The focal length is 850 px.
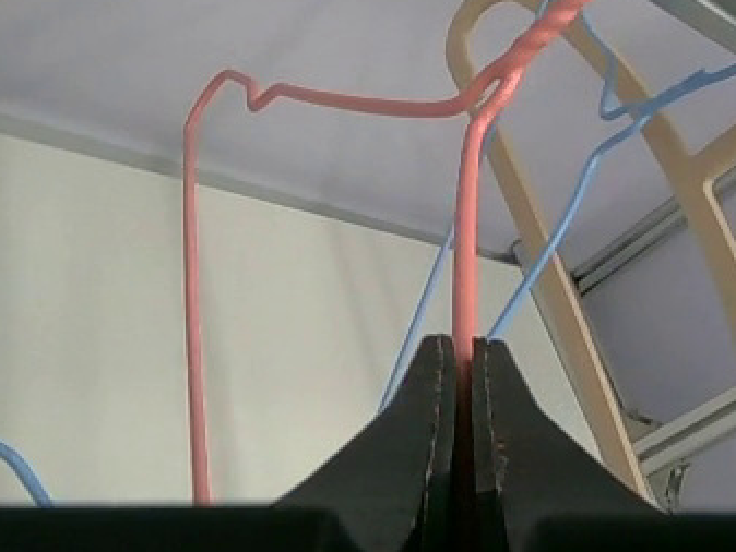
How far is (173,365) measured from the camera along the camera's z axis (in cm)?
68.3

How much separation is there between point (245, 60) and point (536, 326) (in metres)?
0.485

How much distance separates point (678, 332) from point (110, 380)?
2.293 feet

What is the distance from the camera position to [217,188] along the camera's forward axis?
824 mm

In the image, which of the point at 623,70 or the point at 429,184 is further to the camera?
the point at 429,184

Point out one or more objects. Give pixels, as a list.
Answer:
- pink wire (466, 206)

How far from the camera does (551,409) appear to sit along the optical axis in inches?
37.15

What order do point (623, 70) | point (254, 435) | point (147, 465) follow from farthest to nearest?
point (254, 435), point (147, 465), point (623, 70)

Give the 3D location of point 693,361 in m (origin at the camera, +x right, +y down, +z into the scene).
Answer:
(0.402, 0.106, 1.013)

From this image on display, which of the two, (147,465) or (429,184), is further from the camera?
(429,184)

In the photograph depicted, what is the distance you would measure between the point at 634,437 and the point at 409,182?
37.9 centimetres

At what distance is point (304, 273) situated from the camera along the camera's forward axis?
2.721ft

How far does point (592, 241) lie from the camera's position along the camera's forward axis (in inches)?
43.84

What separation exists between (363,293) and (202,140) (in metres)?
0.213

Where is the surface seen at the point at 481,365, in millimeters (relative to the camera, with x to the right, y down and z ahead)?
(17, 14, 128)

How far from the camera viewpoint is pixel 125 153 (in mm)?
782

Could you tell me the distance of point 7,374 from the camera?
0.604 metres

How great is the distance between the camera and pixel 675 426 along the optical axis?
0.885 meters
